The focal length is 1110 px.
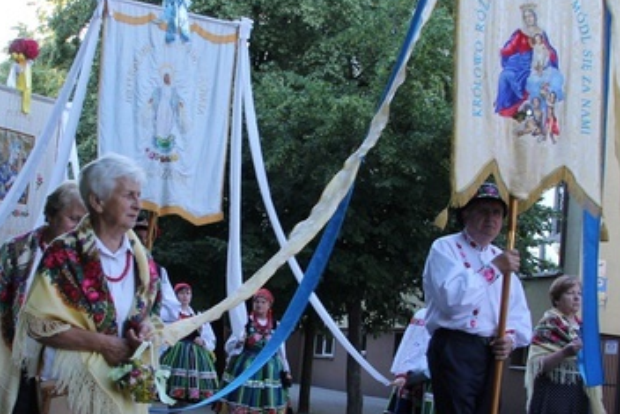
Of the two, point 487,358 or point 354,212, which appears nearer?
point 487,358

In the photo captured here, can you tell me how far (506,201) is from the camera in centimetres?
649

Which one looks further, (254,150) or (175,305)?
(254,150)

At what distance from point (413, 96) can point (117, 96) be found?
27.3 feet

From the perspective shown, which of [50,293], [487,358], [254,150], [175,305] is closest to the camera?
[50,293]

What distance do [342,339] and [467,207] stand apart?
2973 mm

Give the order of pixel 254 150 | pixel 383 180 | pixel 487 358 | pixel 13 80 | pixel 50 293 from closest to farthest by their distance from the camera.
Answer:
pixel 50 293 < pixel 487 358 < pixel 254 150 < pixel 13 80 < pixel 383 180

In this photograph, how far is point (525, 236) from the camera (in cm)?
1774

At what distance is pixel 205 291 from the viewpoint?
18581mm

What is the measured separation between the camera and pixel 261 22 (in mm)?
22065

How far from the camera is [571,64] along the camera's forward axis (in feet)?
22.7

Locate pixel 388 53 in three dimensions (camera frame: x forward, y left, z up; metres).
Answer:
(18.66, -1.28, 2.53)

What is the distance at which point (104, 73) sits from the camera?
9587 millimetres

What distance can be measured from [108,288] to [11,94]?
769cm

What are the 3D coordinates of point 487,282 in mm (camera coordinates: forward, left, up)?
(6051, -952, -411)

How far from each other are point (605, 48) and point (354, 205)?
1046 cm

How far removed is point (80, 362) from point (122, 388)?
0.18m

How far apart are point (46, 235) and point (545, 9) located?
3.51 m

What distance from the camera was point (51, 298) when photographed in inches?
161

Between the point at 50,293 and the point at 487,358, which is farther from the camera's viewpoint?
the point at 487,358

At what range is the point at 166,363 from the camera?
42.4ft

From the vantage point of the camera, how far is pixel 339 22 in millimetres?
22078

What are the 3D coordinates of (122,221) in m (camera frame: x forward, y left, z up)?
(4.18, 0.71, -0.05)
